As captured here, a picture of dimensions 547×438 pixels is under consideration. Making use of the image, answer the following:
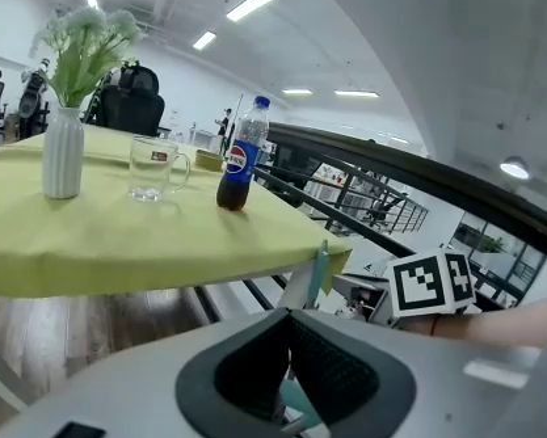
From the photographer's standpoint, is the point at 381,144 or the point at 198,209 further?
the point at 381,144

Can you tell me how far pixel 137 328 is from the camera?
29.99 inches

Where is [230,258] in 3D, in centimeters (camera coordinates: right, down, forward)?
(-5.7, 5.3, 25.6)

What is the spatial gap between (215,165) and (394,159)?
602 mm

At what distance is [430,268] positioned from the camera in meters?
0.170

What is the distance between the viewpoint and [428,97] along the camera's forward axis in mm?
1942

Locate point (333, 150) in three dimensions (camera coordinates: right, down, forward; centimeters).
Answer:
(19.6, -22.5, 60.5)

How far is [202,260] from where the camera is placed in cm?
23.2

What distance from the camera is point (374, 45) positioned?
51.36 inches

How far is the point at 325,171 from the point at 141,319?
9.867ft

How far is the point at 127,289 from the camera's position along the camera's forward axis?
0.178 metres

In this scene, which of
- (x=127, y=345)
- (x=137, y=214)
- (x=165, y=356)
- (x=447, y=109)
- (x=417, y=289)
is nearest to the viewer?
(x=165, y=356)

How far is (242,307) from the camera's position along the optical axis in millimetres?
1019

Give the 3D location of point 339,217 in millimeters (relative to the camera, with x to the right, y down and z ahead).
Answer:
(205, -6, 598)

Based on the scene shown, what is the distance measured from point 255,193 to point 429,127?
3.700 metres

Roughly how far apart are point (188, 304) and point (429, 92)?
3.350 m

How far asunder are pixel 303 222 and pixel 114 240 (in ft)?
1.310

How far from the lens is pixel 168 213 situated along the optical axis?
0.981 feet

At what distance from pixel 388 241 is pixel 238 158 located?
1.411 feet

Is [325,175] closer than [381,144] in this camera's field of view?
No

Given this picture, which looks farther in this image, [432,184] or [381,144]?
[381,144]

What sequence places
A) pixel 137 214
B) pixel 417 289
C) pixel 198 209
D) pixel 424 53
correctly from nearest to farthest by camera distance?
pixel 417 289 < pixel 137 214 < pixel 198 209 < pixel 424 53

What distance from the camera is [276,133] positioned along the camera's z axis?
0.817 metres
